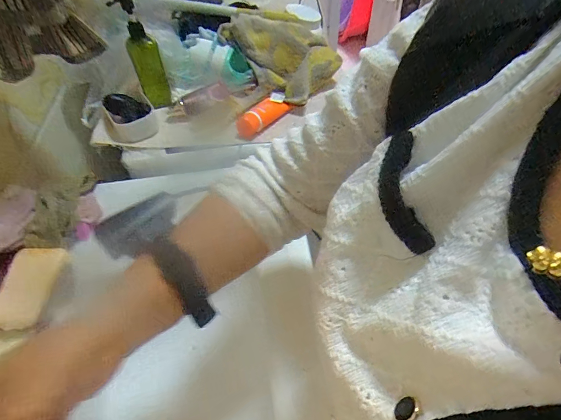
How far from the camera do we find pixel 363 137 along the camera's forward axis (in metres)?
0.252

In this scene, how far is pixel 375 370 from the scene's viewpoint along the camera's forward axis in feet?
0.607

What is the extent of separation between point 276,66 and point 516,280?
65.4 centimetres

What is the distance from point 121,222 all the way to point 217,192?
0.284 ft

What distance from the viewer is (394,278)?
190mm

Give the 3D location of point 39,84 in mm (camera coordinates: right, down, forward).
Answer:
(-466, -242, 650)

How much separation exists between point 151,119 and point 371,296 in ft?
1.787

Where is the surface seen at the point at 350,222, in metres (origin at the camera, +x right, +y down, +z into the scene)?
(0.042, 0.007, 0.203)

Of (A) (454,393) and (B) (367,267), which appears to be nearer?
(A) (454,393)

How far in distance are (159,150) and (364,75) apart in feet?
1.503

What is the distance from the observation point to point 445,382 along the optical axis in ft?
0.510

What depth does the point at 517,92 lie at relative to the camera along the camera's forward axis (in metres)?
0.147

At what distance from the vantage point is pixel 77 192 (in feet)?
1.785

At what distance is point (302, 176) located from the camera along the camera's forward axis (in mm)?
299

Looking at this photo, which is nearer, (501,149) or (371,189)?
(501,149)

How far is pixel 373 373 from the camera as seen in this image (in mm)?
185

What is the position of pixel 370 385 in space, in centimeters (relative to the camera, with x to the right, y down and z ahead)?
(4.9, 9.5, 18.3)

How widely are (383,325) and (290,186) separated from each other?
16.3 centimetres

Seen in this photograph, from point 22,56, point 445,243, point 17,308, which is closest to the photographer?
point 445,243

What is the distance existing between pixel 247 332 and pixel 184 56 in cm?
56.3

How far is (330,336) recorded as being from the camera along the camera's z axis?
0.206 meters

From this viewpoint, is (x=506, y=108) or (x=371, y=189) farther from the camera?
(x=371, y=189)

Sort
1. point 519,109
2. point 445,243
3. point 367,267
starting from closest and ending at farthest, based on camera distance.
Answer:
point 519,109 < point 445,243 < point 367,267
